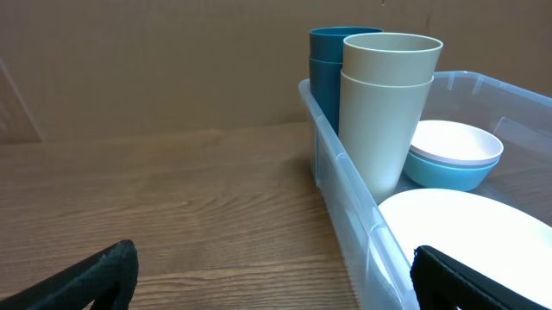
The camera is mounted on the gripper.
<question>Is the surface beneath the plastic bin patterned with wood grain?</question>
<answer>Yes, the surface beneath the bin has a wood-grain pattern.</answer>
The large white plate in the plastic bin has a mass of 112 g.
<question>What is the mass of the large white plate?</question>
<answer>The mass of the large white plate is 112 g.</answer>
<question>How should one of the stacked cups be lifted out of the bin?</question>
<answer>The cup should be grasped gently near its rim and raised straight upward so that the cup beneath it is not disturbed.</answer>
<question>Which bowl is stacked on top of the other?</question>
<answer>The white bowl is stacked on top of the light blue bowl.</answer>
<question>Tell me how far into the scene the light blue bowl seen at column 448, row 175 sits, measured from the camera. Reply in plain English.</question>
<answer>The light blue bowl seen at column 448, row 175 appears at a camera distance of 34.7 centimetres.</answer>
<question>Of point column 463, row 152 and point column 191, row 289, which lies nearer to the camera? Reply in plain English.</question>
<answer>Of point column 463, row 152 and point column 191, row 289, the lower depth value goes to point column 191, row 289.</answer>
